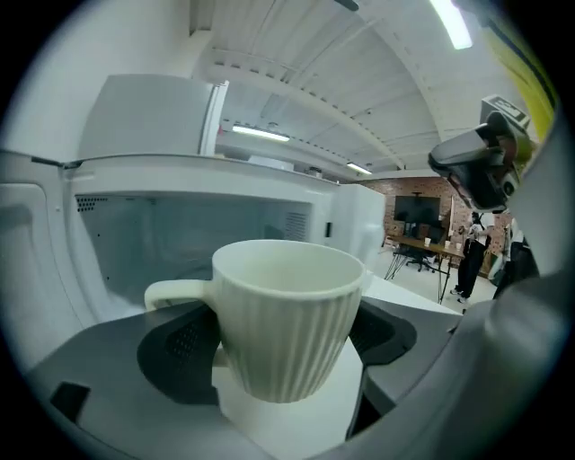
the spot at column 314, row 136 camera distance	10 feet
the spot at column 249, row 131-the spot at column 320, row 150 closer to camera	The spot at column 249, row 131
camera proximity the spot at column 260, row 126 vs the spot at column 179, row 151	The spot at column 179, row 151
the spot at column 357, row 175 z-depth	15 feet
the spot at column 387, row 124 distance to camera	6 feet
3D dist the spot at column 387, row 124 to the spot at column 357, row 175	9 feet
